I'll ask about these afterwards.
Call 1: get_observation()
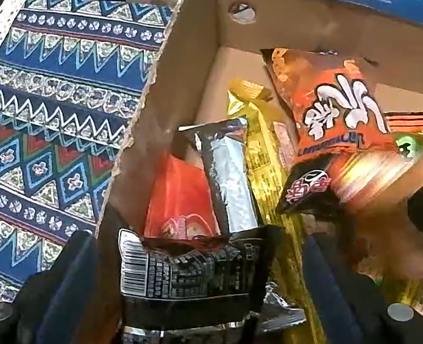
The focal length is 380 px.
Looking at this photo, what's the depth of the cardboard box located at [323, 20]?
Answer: 26 centimetres
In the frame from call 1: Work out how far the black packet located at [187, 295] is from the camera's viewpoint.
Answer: 16 centimetres
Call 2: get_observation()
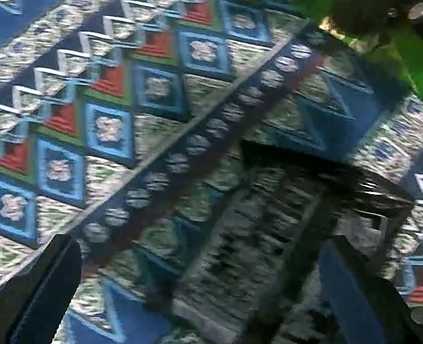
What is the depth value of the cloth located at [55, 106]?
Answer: 19 centimetres
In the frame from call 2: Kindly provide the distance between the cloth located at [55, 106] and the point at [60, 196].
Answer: 5 centimetres
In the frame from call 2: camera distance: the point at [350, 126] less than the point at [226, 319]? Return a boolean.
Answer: False
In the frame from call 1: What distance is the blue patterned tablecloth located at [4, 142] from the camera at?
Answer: 30 centimetres
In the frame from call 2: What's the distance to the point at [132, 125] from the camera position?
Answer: 19 centimetres
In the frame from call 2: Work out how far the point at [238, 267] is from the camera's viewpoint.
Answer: 14 centimetres
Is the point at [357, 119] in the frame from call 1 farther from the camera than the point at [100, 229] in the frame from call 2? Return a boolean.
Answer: True
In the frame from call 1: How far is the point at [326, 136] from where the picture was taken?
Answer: 21 centimetres
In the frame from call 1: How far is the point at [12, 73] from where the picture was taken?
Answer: 33 centimetres
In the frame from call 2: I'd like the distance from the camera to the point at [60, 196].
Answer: 18 centimetres
